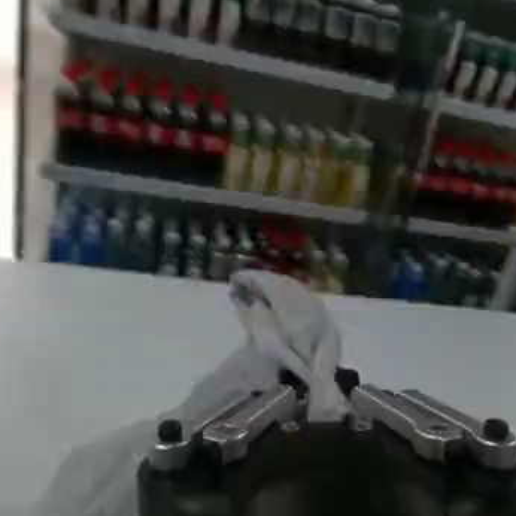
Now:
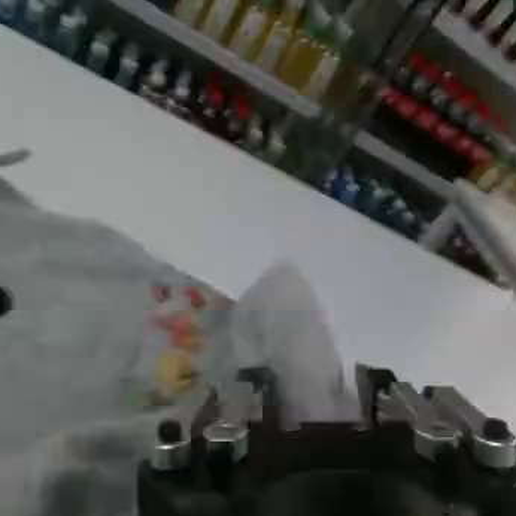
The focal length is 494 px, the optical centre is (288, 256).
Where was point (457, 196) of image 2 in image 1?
[515, 241]
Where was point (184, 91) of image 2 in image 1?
[247, 244]
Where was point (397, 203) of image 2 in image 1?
[461, 265]
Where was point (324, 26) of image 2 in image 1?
[346, 146]
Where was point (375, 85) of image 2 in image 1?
[407, 176]
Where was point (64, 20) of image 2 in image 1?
[138, 224]
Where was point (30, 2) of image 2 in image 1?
[109, 221]
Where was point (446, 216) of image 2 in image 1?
[513, 262]
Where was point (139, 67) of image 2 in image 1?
[205, 239]
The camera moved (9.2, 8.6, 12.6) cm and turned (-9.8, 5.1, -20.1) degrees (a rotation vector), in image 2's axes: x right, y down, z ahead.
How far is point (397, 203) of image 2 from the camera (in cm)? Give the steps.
Match in image 1: (461, 265)
Lens distortion: small
With the camera's turn undone = (461, 265) rotated by (9.8, -5.1, 20.1) degrees = (415, 233)
Disparity in y = 233 − 203 = 30 px
Pixels from centre = 233 − 256 = -23 px
Depth = (focal length × move down − pixels from centre × move ahead) ÷ disparity = (494 × 8.6 − (-23) × 12.6) ÷ 30 = (4248.4 − (-289.8)) ÷ 30 = 4538.2 ÷ 30 = 151.3 cm
